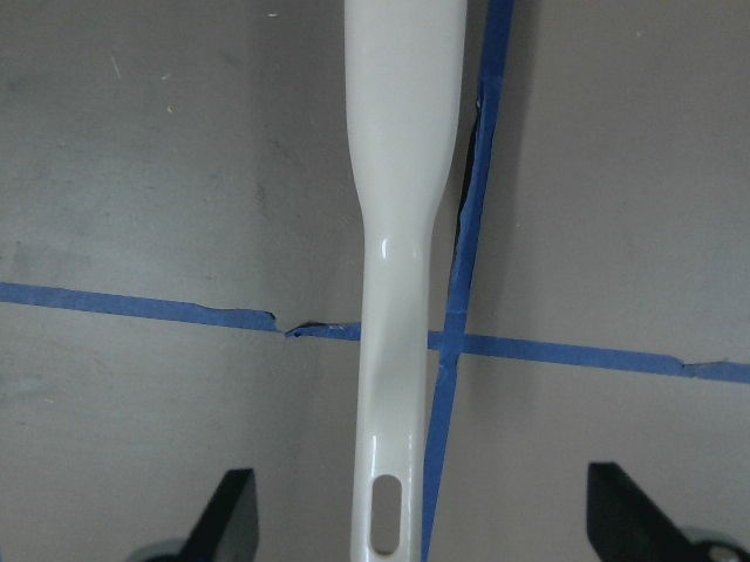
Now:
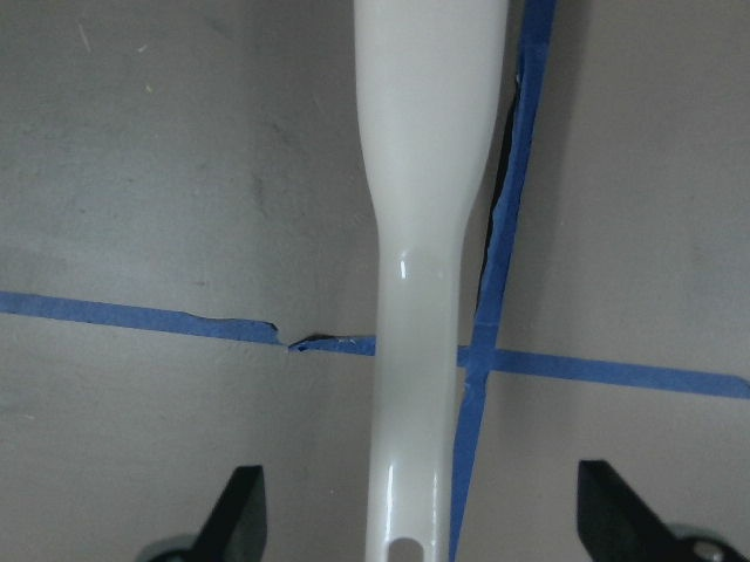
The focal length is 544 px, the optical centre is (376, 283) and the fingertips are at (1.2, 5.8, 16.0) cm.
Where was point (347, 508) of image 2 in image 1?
[336, 481]
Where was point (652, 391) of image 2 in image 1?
[599, 370]
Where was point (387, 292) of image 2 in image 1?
[371, 275]
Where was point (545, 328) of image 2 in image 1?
[506, 315]
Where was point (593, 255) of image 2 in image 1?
[545, 251]
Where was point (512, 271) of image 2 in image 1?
[477, 265]
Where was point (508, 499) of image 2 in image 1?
[478, 469]
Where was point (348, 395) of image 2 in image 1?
[337, 376]
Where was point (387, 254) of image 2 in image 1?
[370, 246]
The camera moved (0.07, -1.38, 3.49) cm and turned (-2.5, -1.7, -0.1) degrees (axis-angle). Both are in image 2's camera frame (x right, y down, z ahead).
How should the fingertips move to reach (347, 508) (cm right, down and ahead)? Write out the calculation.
Match in image 1: (336, 481)
Lens distortion: small
Without the rotation = (336, 481) rotated by (2.5, 1.7, 0.1) degrees = (352, 454)
Parallax in y = 454 − 508 = -54 px
Pixels from centre = 454 − 283 = 171 px
Depth = (focal length × move down − pixels from centre × move ahead) ÷ parallax = (544 × (-1.38) − 171 × 3.49) ÷ (-54) = (-750.72 − 596.79) ÷ (-54) = -1347.51 ÷ (-54) = 25.0 cm
Right of the camera = (x − centre x) × depth ÷ focal length = (347 − 376) × 25.0 ÷ 544 = -1.3 cm
Down from the camera = (y − centre y) × depth ÷ focal length = (508 − 283) × 25.0 ÷ 544 = 10.3 cm
Offset = (right, down, depth) − fingertips = (-1.3, 10.3, 25.0) − (1.2, 5.8, 16.0) = (-2.5, 4.5, 9.0) cm
Would the fingertips close on that exact spot? no
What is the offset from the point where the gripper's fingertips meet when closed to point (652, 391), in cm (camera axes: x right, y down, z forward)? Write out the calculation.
Match in image 1: (599, 370)
Lens distortion: small
Without the rotation = (599, 370) rotated by (2.5, 1.7, 0.1) degrees = (617, 347)
Parallax in y = 347 − 391 = -44 px
Pixels from centre = 347 − 283 = 64 px
Depth = (focal length × move down − pixels from centre × move ahead) ÷ parallax = (544 × (-1.38) − 64 × 3.49) ÷ (-44) = (-750.72 − 223.36) ÷ (-44) = -974.08 ÷ (-44) = 22.1 cm
Right of the camera = (x − centre x) × depth ÷ focal length = (652 − 376) × 22.1 ÷ 544 = 11.2 cm
Down from the camera = (y − centre y) × depth ÷ focal length = (391 − 283) × 22.1 ÷ 544 = 4.4 cm
Offset = (right, down, depth) − fingertips = (11.2, 4.4, 22.1) − (1.2, 5.8, 16.0) = (10.0, -1.4, 6.1) cm
Would the fingertips close on that exact spot? no
